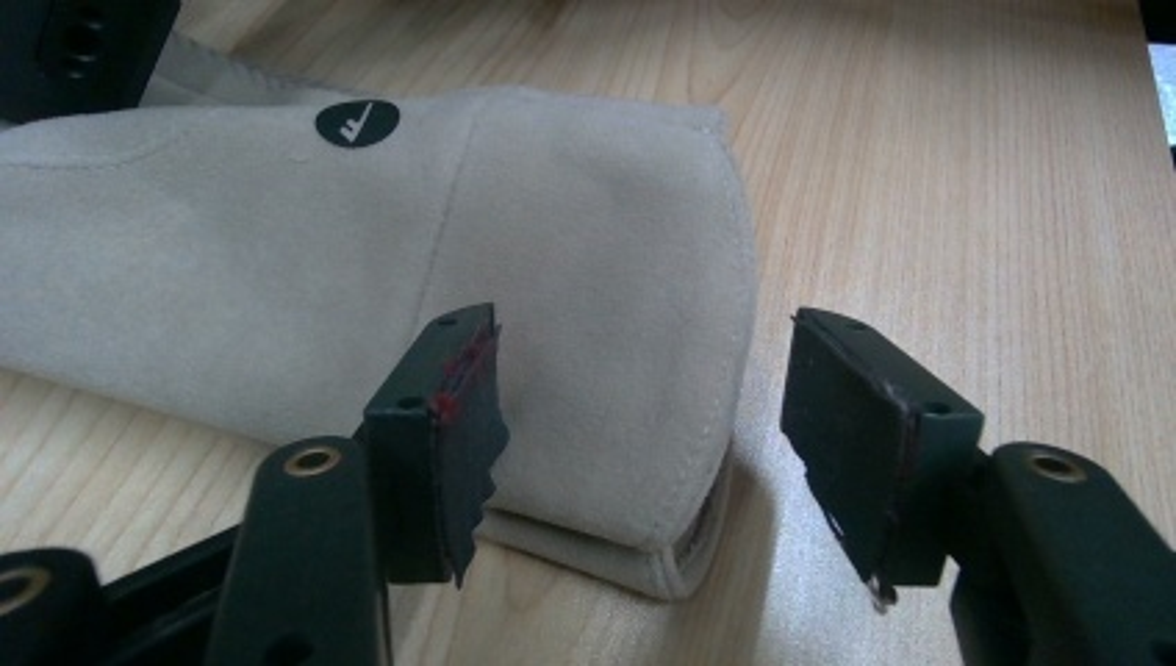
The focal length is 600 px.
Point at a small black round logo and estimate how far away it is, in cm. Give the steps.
Position in the image: (356, 123)
Opposite edges: (317, 123), (398, 123)
Size in the image = 398 - 317 = 81 px
Actual size ≈ 1.4 cm
Distance = focal length × actual size / size in the image = 600 × 1.4 / 81 = 10.4 cm
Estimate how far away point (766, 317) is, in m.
0.130
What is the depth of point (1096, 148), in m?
0.163
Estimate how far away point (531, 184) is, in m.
0.101
